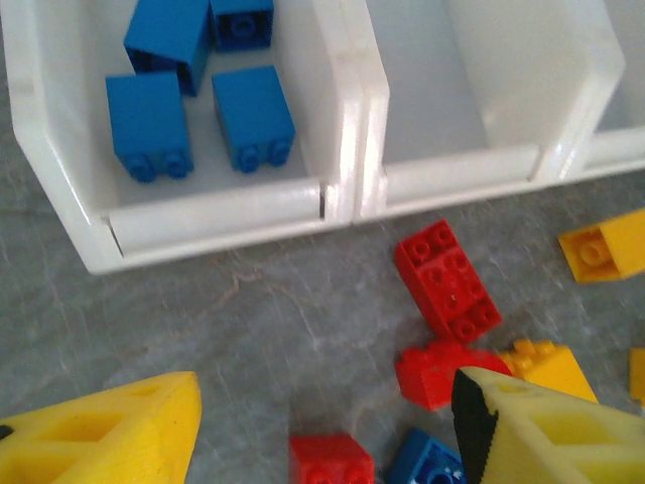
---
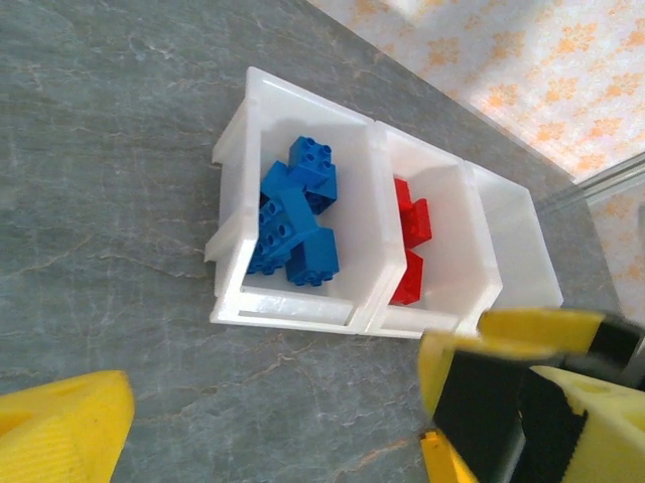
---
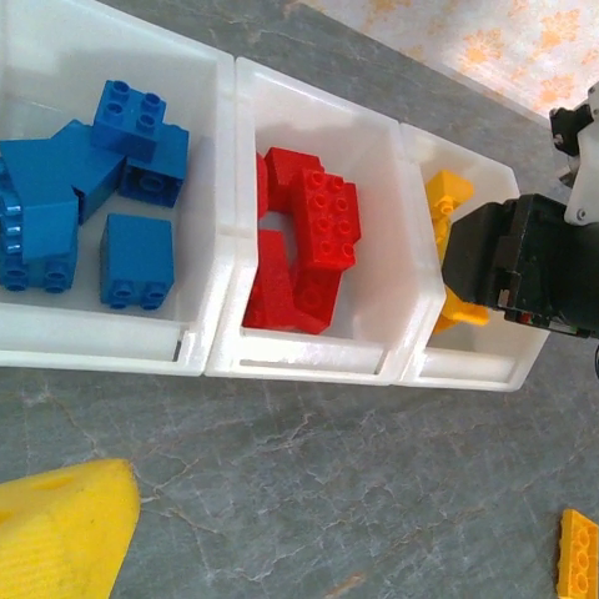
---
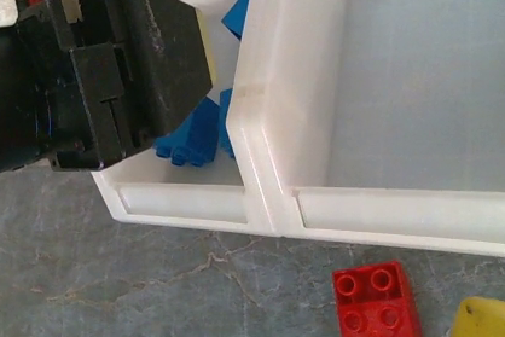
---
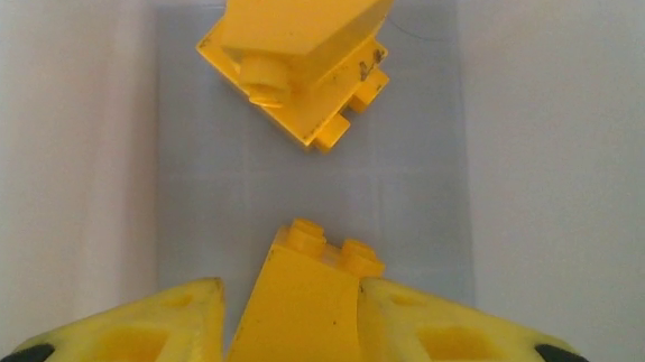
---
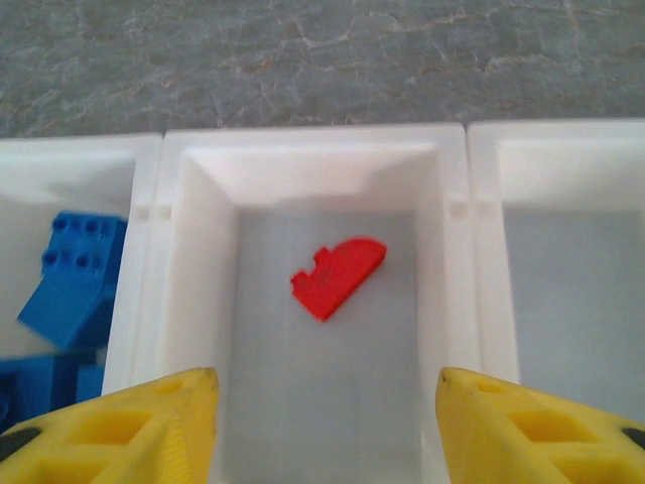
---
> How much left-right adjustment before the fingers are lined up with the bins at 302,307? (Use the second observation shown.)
To be in line with the bins at 302,307, the fingertips should slide 1.4 centimeters left.
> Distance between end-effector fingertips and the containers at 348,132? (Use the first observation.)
The separation between the fingertips and the containers at 348,132 measures 10.5 centimeters.
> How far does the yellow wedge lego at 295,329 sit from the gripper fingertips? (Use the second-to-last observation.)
The yellow wedge lego at 295,329 is located 1.5 centimeters from the end effector's fingertips.
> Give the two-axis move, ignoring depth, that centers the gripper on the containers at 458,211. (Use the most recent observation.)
In the wrist camera view, aligning the jaws with the containers at 458,211 takes a move of 4.7 centimeters right and 1.9 centimeters up.
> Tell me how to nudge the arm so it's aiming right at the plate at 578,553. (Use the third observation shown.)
The lateral and vertical move bringing the gripper in line with the plate at 578,553 is 15.5 centimeters right and 25.9 centimeters down.
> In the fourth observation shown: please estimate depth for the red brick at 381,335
The red brick at 381,335 is at a depth of 20.4 centimeters.
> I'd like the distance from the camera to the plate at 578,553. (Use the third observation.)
In camera coordinates, the plate at 578,553 has a depth of 36.6 centimeters.
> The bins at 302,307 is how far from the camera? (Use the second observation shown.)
The bins at 302,307 sits 27.9 centimeters from the camera.
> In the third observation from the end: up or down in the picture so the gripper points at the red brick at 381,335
In the camera picture, the vertical way to aim at the red brick at 381,335 is down.
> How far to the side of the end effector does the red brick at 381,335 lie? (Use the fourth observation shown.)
In the left-right direction, the red brick at 381,335 is displaced from the claw by 7.2 centimeters right.
